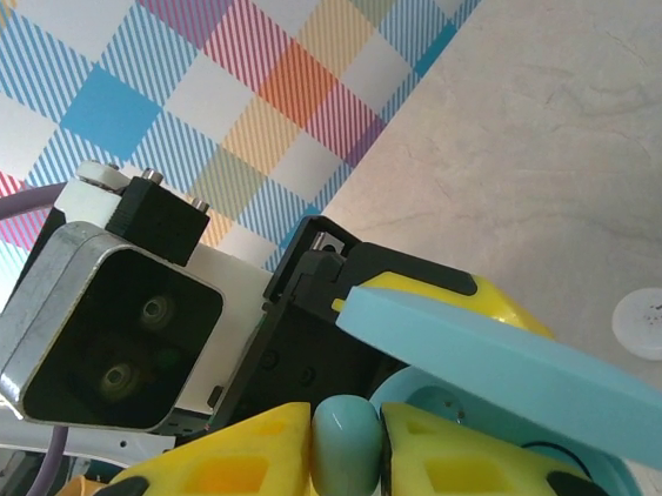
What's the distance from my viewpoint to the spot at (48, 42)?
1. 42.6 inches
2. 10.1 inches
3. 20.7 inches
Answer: 3
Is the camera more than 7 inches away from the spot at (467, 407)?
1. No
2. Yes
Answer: 1
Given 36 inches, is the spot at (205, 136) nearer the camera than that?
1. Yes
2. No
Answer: 1
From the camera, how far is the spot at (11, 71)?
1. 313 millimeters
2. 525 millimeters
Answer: 2
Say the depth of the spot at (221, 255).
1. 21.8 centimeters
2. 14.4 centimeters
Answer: 2
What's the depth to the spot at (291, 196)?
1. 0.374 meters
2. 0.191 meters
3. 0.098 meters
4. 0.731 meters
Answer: 4
